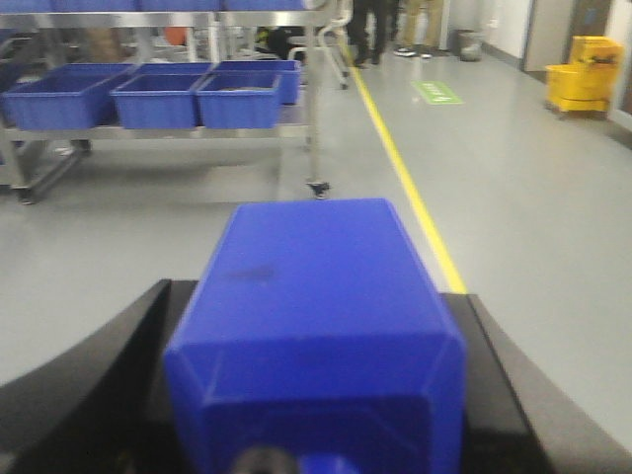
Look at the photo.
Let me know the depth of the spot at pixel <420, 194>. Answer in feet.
8

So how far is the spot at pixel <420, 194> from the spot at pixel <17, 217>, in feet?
6

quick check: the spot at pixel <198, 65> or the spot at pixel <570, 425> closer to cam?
spot at pixel <570, 425>

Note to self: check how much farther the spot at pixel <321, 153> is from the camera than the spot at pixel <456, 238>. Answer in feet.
3

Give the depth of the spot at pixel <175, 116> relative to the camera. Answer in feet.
7

